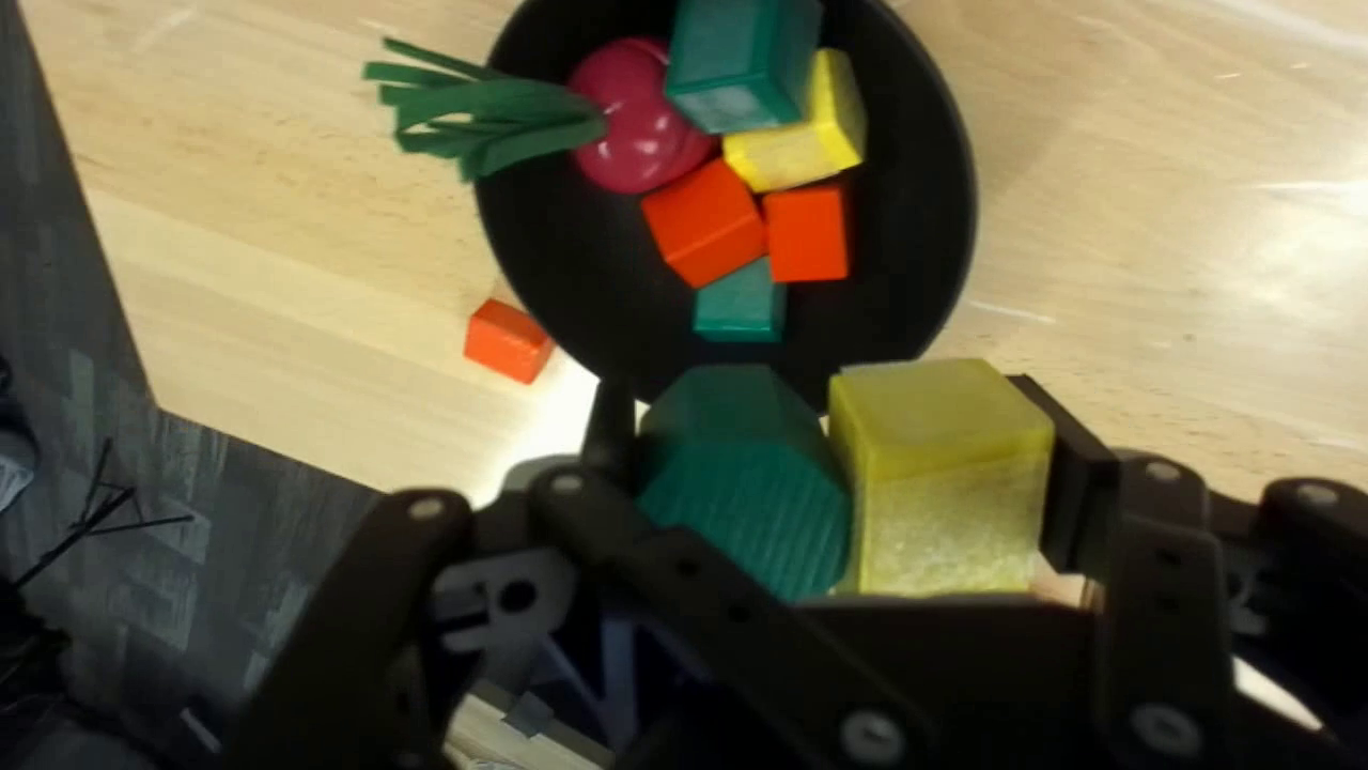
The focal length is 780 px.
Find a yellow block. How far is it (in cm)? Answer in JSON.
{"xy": [947, 475], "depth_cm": 12.9}
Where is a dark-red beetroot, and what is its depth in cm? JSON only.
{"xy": [630, 119], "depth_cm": 25.8}
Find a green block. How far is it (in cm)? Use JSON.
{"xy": [744, 482], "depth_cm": 13.0}
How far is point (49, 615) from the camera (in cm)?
321.3
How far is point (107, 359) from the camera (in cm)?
203.0
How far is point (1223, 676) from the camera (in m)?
0.072
